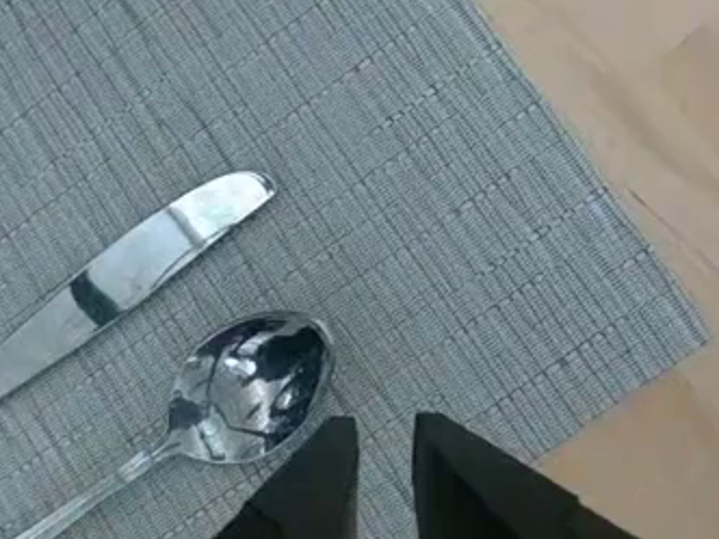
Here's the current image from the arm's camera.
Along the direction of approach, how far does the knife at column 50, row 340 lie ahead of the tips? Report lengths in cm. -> Still 10.8 cm.
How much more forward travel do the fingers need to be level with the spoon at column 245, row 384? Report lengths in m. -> 0.092 m forward.
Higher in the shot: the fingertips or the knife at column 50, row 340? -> In the shot, the knife at column 50, row 340 appears higher than the fingertips.
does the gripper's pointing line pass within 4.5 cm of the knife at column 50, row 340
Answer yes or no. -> no
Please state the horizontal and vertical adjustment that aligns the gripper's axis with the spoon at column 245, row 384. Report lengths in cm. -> Shift 3.1 cm left and 3.4 cm down.
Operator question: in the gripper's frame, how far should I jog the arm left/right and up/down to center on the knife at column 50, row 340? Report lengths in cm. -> It's 9.3 cm left and 2.6 cm down in the gripper's frame.
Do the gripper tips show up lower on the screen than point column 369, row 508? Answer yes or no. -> No.
